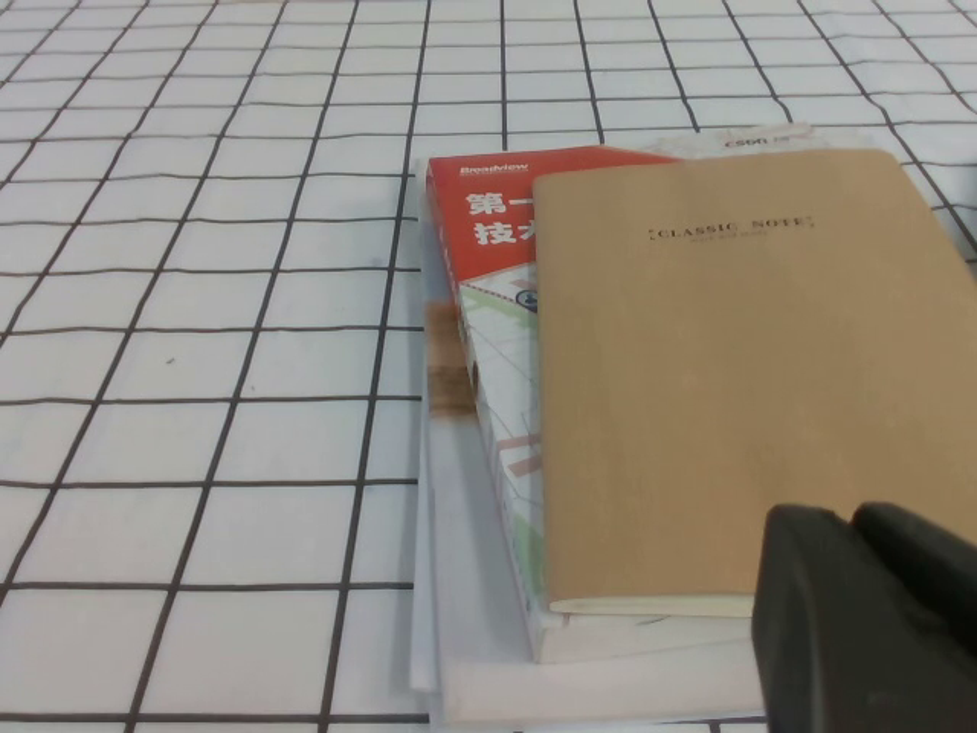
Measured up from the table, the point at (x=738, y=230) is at 4 centimeters.
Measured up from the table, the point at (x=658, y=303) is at 4 centimeters.
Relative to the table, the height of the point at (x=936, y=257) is 4 centimeters.
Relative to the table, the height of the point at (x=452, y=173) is 3 centimeters.
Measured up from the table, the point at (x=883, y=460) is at 4 centimeters.
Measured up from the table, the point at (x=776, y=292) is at 4 centimeters.
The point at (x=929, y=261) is 4 centimeters above the table.
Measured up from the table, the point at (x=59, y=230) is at 0 centimeters.
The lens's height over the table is 22 centimeters.
